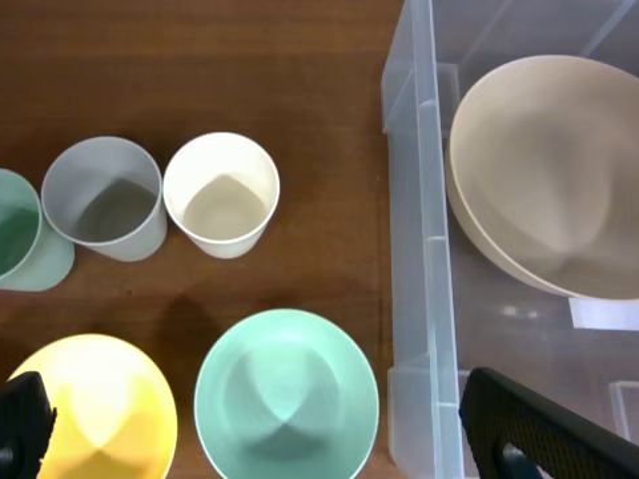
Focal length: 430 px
To aim directly at the yellow bowl at column 113, row 443, the end effector must shift, in its own camera frame, down.
The arm's lateral step to align the jaws with the yellow bowl at column 113, row 443 is 0.106 m to the left.
The lateral correction needed for the white cup at column 222, row 180 is to the left.
